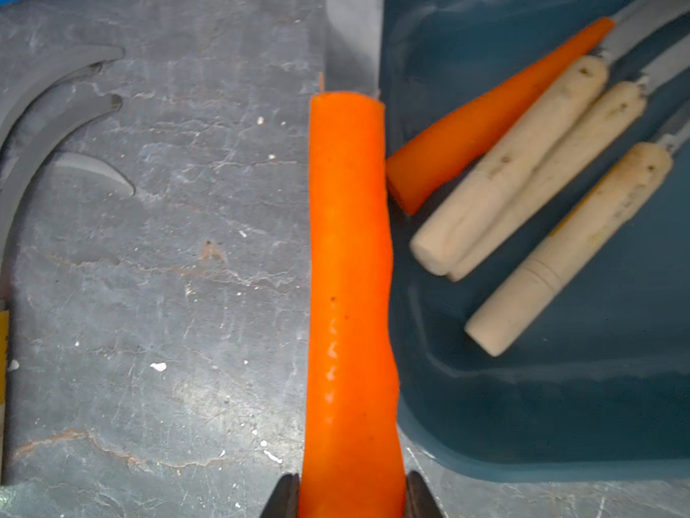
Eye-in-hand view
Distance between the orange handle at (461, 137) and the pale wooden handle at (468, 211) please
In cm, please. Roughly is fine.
5 cm.
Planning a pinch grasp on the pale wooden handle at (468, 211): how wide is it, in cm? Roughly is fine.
2 cm.
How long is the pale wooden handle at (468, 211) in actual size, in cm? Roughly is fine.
13 cm.
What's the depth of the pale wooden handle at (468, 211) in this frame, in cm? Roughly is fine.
16 cm.
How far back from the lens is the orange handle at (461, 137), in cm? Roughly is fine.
19 cm.
